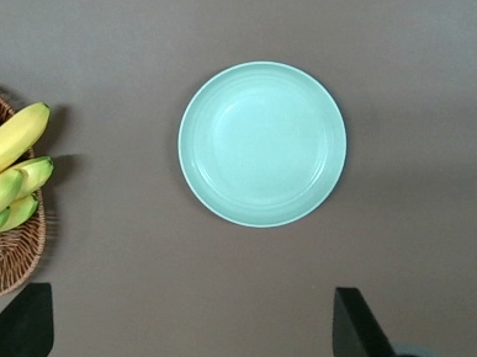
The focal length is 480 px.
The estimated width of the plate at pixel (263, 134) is 197 millimeters.
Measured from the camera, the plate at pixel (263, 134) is 582 millimeters away.
